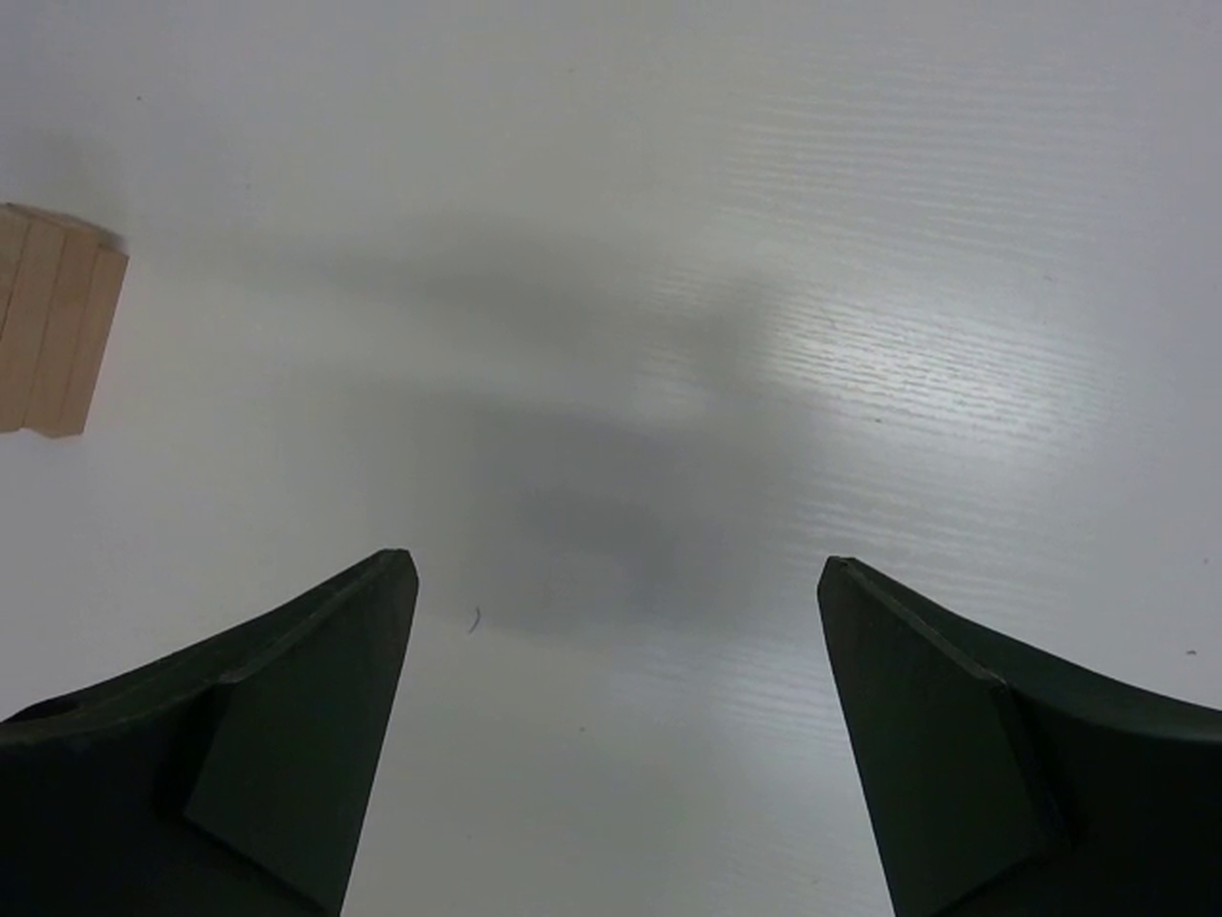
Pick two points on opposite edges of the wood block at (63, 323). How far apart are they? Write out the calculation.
Physical span ~ 7.7 cm
Opposite edges: (51, 428), (75, 223)
Span in pixels = sqrt((75 - 51)**2 + (428 - 223)**2) = 206 px
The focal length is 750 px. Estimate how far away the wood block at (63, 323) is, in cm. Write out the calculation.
Distance from the camera = focal length * physical span / span in pixels = 750 * 7.7 / 206 = 28.0 cm
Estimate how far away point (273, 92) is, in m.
0.263
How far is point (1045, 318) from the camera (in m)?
0.240
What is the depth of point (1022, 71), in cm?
23.0
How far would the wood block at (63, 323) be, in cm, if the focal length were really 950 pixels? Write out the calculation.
Distance from the camera = focal length * physical span / span in pixels = 950 * 7.7 / 206 = 35.5 cm
